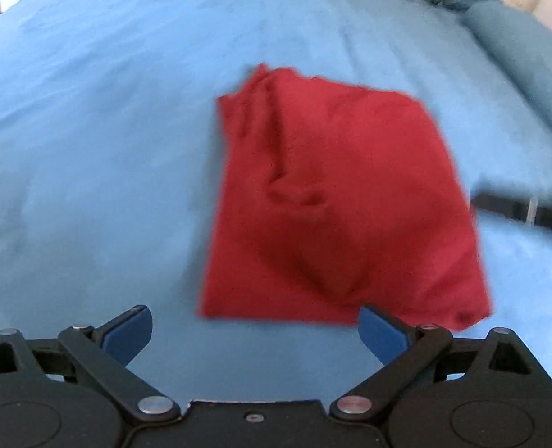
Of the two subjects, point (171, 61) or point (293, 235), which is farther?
point (171, 61)

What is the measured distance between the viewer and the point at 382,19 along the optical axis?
63.1 cm

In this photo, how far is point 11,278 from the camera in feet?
0.54

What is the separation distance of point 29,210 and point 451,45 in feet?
3.06

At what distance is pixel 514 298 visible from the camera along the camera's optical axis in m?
0.27

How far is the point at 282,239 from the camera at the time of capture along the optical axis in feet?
0.74

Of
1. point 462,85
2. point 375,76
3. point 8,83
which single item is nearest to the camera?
point 8,83

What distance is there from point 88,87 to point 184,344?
0.851 feet

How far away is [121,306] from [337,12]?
647 mm

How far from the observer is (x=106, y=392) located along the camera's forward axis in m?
0.06

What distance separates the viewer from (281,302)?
8.26 inches

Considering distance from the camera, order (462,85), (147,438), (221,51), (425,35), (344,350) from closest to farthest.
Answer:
(147,438), (344,350), (221,51), (462,85), (425,35)

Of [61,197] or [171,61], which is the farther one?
[171,61]

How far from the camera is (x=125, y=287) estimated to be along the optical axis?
187 millimetres

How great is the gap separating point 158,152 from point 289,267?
0.14m

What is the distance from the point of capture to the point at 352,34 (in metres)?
0.51

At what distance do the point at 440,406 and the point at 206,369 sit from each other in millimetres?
147

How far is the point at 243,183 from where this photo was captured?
24.7cm

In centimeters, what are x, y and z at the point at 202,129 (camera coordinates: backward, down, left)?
(-27.7, -8.2, 6.3)

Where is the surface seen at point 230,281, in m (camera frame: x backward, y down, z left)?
(-0.206, 0.036, 0.028)

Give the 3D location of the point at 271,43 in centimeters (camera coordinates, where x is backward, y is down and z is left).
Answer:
(-40.5, -24.4, 0.3)

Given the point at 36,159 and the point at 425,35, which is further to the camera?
the point at 425,35

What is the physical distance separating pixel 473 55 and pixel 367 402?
38.44 inches
